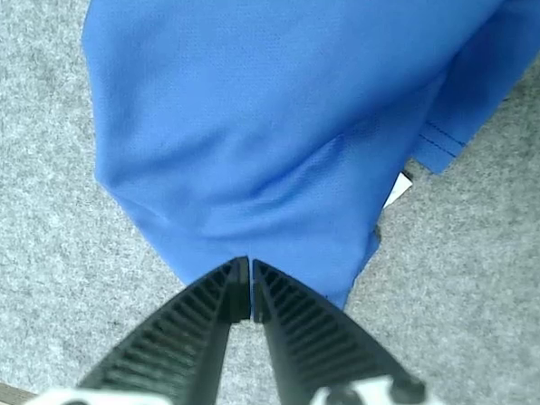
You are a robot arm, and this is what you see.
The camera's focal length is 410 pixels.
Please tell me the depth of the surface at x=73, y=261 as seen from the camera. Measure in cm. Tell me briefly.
The depth is 27.7 cm.

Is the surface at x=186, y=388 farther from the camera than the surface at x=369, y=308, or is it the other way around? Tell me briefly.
The surface at x=369, y=308 is more distant.

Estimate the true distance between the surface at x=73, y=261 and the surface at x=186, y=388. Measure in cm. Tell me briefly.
About 22.8 cm, straight-line.

